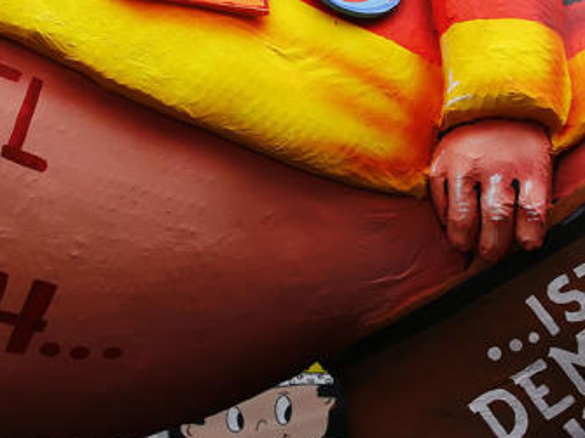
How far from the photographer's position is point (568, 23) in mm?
2341

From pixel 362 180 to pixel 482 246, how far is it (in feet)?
0.80

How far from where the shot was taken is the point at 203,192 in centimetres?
199

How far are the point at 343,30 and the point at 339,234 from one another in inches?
14.7

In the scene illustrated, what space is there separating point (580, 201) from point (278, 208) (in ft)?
1.82

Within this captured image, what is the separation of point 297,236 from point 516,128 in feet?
1.41

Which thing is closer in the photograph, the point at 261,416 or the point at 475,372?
the point at 475,372

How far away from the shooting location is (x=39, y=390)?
82.2 inches

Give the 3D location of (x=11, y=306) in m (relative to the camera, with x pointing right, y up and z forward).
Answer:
(-0.46, -0.14, 2.00)

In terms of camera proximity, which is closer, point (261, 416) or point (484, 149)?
point (484, 149)

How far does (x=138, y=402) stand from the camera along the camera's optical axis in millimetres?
2136

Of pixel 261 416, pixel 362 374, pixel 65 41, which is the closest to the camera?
pixel 65 41

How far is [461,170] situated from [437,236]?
0.16m

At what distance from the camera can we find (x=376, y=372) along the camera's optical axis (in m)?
2.28

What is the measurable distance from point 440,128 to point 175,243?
0.52 m

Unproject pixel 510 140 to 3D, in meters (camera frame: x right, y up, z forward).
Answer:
(0.38, 0.14, 2.02)

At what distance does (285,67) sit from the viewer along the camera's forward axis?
2.02m

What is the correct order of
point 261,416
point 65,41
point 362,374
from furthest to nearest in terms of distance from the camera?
point 261,416 > point 362,374 > point 65,41

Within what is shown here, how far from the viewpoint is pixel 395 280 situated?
2148 mm

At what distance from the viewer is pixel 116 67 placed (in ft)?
6.31

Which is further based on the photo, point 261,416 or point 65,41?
point 261,416

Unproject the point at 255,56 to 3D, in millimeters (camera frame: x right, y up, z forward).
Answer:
(-63, 282, 2008)

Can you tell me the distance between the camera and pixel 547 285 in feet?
7.05
